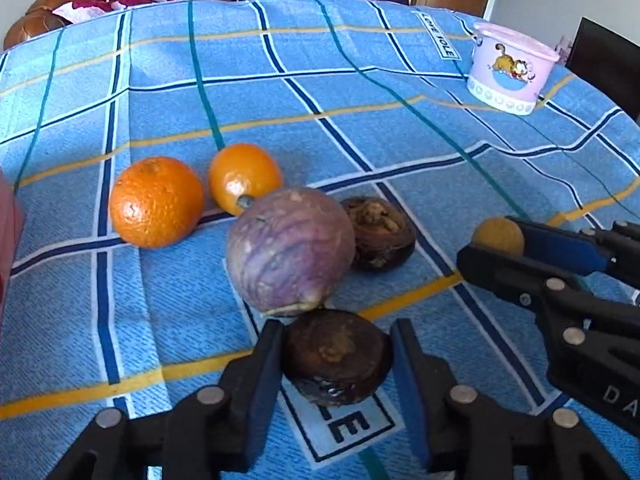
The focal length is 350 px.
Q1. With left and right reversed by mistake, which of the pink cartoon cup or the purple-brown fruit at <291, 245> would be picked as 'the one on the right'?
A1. the purple-brown fruit

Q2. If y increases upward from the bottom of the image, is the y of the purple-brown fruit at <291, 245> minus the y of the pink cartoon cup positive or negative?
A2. negative

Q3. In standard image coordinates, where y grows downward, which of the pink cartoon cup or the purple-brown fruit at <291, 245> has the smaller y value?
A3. the pink cartoon cup

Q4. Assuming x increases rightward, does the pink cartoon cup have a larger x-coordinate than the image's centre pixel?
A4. yes

